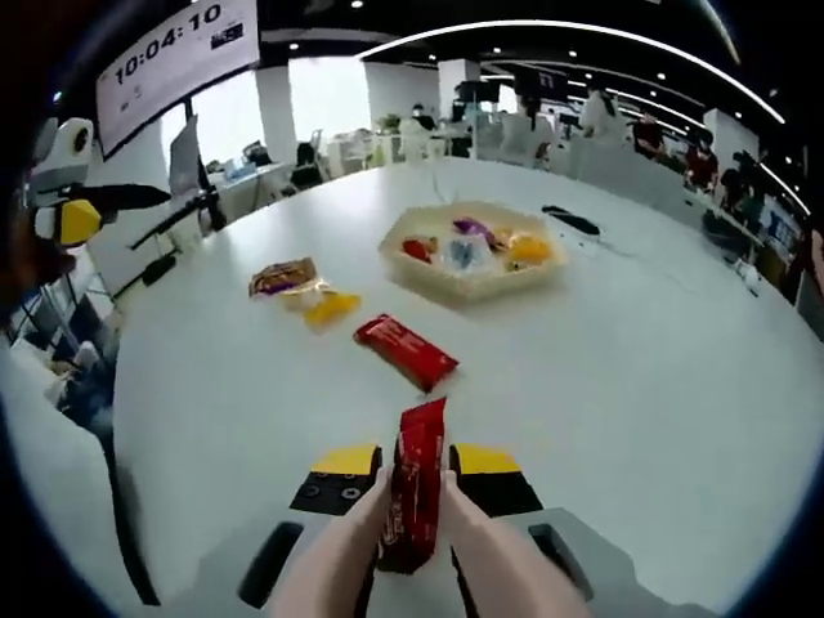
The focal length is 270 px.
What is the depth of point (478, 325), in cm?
22.3
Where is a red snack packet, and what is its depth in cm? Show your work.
Pixel: (425, 363)
Endpoints: (394, 364), (416, 334)
Apparent size = √((416 - 394)² + (364 - 334)²) = 37 px
Actual size ≈ 2.7 cm
Depth = focal length × actual size / apparent size = 270 × 2.7 / 37 = 19.7 cm
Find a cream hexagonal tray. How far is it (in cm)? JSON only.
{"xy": [421, 219], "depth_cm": 35.9}
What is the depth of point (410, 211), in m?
0.352
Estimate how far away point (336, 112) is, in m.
3.973
